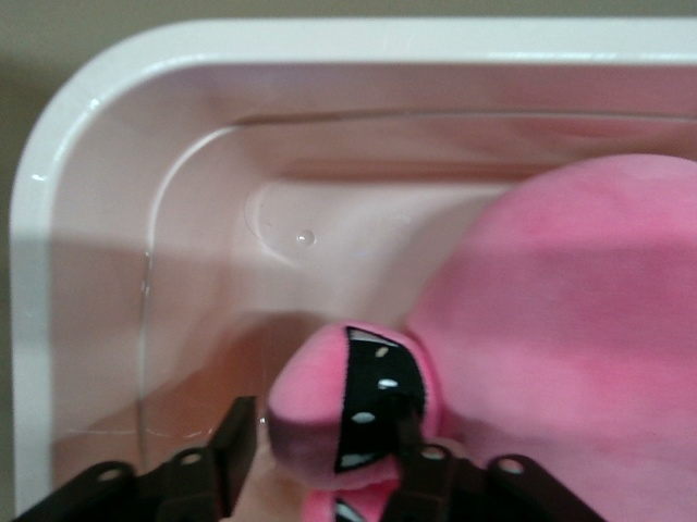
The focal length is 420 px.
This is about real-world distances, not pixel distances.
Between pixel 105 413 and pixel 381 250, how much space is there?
16.1 cm

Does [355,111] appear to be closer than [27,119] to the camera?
Yes

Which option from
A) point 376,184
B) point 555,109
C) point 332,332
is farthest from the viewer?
point 376,184

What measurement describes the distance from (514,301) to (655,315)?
4.5 cm

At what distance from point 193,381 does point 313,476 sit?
0.297ft

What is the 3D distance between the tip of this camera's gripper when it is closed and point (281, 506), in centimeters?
11.5

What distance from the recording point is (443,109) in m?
0.138

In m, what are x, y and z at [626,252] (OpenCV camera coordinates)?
(0.097, -0.003, 0.146)

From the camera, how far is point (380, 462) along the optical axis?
0.146 meters

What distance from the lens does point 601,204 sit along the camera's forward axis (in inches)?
5.96

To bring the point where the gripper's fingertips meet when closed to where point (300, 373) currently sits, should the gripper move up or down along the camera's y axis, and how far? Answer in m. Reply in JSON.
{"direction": "up", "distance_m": 0.020}

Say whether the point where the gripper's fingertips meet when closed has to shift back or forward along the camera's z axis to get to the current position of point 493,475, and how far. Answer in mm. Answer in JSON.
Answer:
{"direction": "back", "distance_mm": 61}

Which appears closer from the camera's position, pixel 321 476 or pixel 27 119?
pixel 321 476

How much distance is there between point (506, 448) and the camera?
0.490ft

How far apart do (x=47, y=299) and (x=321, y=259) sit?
15.2cm

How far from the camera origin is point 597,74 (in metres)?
0.109

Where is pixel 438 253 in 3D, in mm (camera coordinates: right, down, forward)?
(52, -5, 250)

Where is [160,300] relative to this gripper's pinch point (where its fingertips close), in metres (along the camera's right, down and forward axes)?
(-0.069, -0.044, 0.013)

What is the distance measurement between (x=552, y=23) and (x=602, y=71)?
0.018 meters

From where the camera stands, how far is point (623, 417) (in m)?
0.139

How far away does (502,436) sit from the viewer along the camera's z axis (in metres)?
0.150

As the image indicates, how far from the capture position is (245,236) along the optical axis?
0.248m

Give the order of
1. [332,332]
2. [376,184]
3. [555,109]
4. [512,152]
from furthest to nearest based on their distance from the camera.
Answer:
[376,184] → [512,152] → [332,332] → [555,109]

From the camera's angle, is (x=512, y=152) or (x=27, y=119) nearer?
(x=512, y=152)

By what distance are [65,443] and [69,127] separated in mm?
95

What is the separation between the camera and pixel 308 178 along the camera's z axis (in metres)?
0.241

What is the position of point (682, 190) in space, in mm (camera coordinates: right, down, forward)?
(115, -25, 145)
